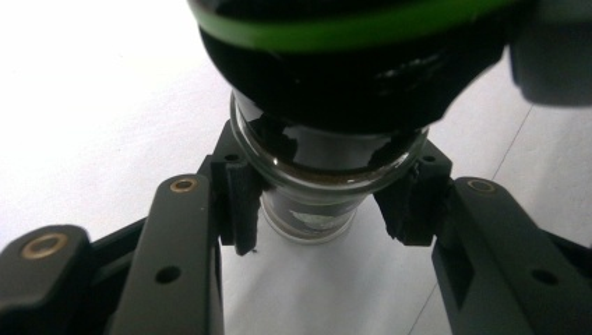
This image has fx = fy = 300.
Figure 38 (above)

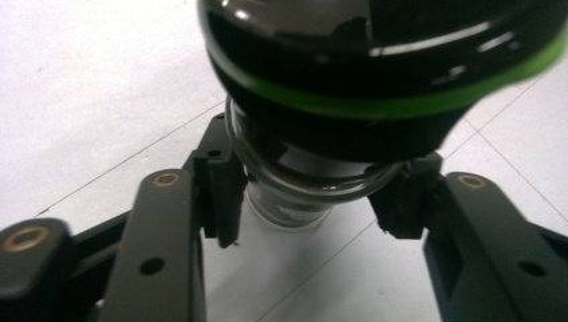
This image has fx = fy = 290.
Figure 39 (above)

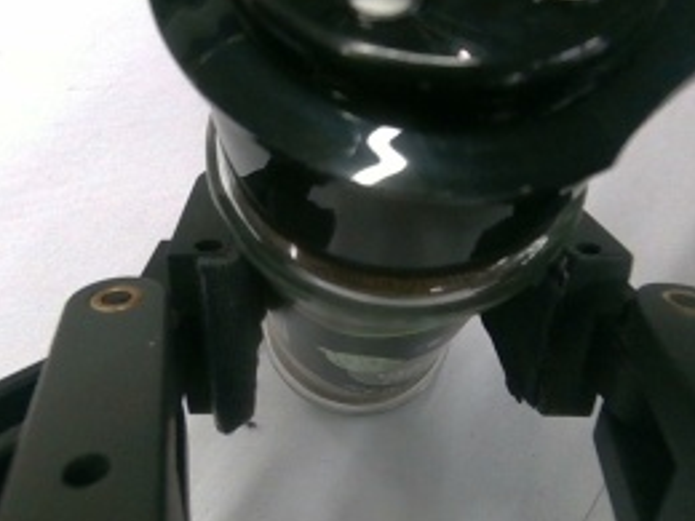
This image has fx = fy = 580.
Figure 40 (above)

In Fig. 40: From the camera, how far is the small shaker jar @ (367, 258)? roughly 4.8 centimetres
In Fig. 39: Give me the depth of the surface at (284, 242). roughly 12.9 centimetres
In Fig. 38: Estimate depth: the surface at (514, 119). roughly 15.2 centimetres
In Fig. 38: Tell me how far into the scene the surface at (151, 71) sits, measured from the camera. roughly 15.9 centimetres
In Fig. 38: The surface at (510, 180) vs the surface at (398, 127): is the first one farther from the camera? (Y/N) Y
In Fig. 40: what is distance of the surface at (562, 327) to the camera roughly 6.3 centimetres
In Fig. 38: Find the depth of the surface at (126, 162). roughly 14.0 centimetres
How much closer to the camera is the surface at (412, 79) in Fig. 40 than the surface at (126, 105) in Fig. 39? 11.5 centimetres
